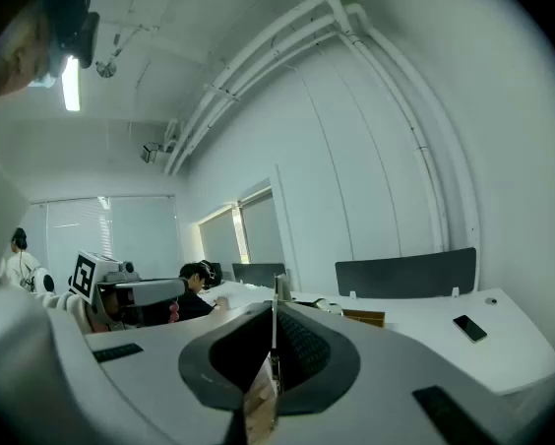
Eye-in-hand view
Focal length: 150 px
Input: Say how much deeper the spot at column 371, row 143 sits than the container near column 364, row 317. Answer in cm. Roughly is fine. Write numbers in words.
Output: thirty-one centimetres
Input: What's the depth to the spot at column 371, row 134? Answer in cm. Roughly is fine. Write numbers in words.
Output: eighty centimetres
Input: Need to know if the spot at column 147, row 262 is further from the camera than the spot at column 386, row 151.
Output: yes
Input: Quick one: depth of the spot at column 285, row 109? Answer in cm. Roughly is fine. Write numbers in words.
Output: one hundred seventeen centimetres
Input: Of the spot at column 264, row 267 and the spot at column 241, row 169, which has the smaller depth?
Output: the spot at column 264, row 267
